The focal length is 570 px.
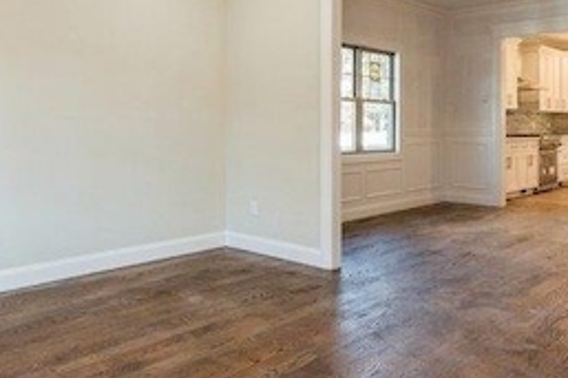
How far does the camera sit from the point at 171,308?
359 centimetres

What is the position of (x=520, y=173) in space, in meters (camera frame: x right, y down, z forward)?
(3.50, -0.30, 8.89)

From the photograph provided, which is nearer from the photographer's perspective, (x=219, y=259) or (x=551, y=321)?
(x=551, y=321)

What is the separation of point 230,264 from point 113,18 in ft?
7.04

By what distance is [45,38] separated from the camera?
3.84 metres

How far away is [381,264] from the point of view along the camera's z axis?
4781 mm

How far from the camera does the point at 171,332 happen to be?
3.21 meters

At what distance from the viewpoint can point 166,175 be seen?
4738mm

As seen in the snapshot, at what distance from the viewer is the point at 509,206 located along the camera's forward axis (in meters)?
8.04

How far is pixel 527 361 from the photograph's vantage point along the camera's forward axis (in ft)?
9.67

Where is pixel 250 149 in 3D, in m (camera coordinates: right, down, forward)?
(-0.31, -0.37, 4.98)

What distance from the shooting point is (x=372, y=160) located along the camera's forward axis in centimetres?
706

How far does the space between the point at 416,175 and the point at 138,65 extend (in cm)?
464

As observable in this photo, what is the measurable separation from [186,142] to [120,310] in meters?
1.75

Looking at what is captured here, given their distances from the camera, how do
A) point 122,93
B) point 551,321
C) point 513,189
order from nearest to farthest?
1. point 551,321
2. point 122,93
3. point 513,189

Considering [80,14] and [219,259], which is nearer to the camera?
[80,14]

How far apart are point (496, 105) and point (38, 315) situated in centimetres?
644

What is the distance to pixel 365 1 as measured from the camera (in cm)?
669

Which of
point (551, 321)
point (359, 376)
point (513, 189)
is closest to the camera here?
point (359, 376)

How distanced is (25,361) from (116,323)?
0.59m

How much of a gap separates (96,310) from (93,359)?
71 centimetres

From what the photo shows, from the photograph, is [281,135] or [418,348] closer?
[418,348]

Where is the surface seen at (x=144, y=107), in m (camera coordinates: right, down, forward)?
(-1.15, -0.68, 4.52)
